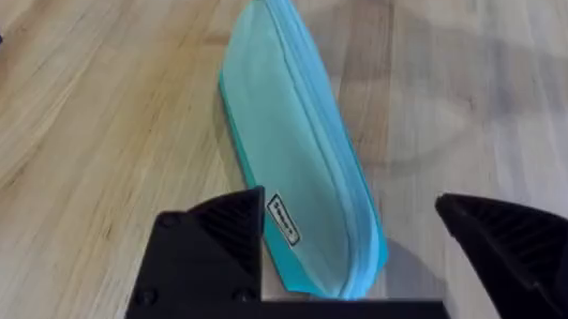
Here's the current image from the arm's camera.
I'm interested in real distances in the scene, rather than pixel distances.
Distance of the spot at column 289, row 225 relative to the spot at column 173, row 301? Tell me briefly.
About 14.5cm apart.
Distance of the spot at column 209, row 288 relative to the bag at column 297, row 181? Tell me briefly.
About 13.3cm apart.
Distance of the spot at column 372, row 39 relative to the spot at column 154, row 272? Tell me briefly.
About 34.7cm apart.
Distance of the spot at column 290, row 30 relative to the spot at column 16, row 316? Tell me briefly.
About 25.1cm apart.
Looking at this photo, is the spot at column 173, row 301 or the bag at column 297, row 181 farther from where the picture was taken? Answer in a sentence.
The bag at column 297, row 181 is farther.
How far into the scene is the spot at column 372, row 39, counting from the camera? Tell me briefly.
Estimated at 39.8cm.
Nearer to camera: the spot at column 16, row 316, or the spot at column 209, row 288? Answer in a sentence.
The spot at column 209, row 288 is in front.
Estimate the distance between the camera and the spot at column 290, row 30. Tell me briefly.
About 25.3cm from the camera.
